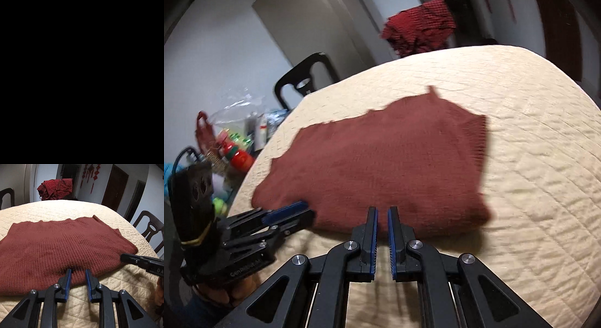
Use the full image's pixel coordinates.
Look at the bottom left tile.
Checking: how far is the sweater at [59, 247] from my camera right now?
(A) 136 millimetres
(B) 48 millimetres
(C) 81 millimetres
A
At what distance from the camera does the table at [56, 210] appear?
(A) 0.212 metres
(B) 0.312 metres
B
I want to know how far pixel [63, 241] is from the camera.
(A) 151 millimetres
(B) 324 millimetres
A
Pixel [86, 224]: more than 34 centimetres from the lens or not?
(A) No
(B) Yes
A
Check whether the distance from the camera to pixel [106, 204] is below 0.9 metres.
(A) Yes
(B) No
B
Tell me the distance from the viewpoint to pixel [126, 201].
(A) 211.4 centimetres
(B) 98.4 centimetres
A
